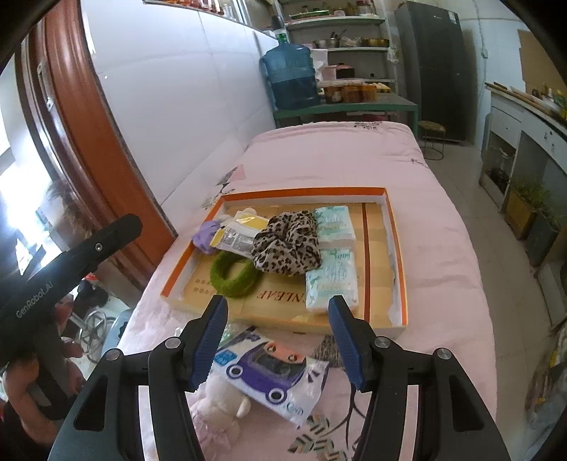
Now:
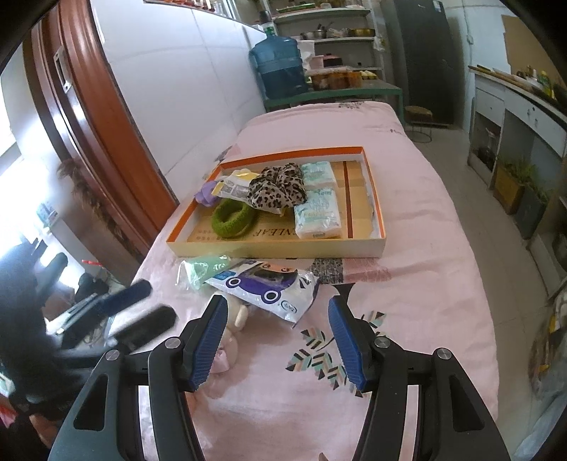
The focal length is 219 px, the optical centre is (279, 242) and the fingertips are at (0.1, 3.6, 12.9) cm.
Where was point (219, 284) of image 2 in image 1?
[220, 371]
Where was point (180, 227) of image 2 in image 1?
[174, 277]
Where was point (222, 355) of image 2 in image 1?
[223, 438]
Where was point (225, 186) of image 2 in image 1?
[226, 236]
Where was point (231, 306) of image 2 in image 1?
[232, 397]
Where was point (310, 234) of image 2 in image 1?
[322, 310]
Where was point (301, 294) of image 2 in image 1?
[308, 390]
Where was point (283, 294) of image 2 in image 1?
[289, 394]
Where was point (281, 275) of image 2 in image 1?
[288, 366]
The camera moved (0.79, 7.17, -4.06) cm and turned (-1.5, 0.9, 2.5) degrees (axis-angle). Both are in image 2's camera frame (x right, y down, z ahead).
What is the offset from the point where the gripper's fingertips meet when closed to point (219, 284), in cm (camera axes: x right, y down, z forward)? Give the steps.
Same point in image 1: (220, 371)
Lens distortion: too large to triangulate
Depth by eye ≈ 20.9 cm
Right of the camera ≈ -5.9 cm
Down from the camera ≈ 4.2 cm
From the fingertips = (right, down, depth) - fingertips = (-5.9, 4.2, 20.9) - (0.1, 3.6, 12.9) = (-6.0, 0.6, 8.0) cm
Is that point where the fingertips would close? no
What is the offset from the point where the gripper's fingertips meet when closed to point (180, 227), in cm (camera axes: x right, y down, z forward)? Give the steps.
Same point in image 1: (174, 277)
Lens distortion: too large to triangulate
Depth by eye ≈ 32.8 cm
Right of the camera ≈ -16.1 cm
Down from the camera ≈ -2.4 cm
From the fingertips = (right, down, depth) - fingertips = (-16.1, -2.4, 32.8) - (0.1, 3.6, 12.9) = (-16.2, -6.0, 19.9) cm
Is that point where the fingertips would close? no
